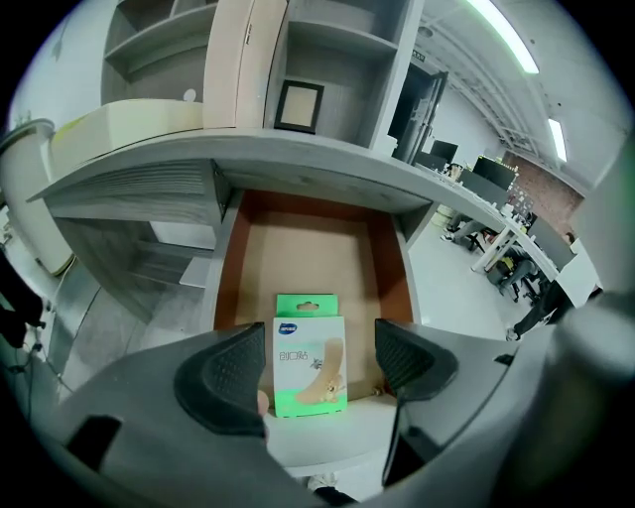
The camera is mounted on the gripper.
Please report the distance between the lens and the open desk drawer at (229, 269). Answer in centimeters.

12.7 centimeters.

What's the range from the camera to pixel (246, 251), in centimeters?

17.8 centimeters.

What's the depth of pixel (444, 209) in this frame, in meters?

1.946 meters.

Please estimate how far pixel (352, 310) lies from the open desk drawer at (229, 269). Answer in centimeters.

14.5 centimeters.

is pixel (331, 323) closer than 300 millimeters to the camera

Yes.

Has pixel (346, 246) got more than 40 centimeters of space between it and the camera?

No.

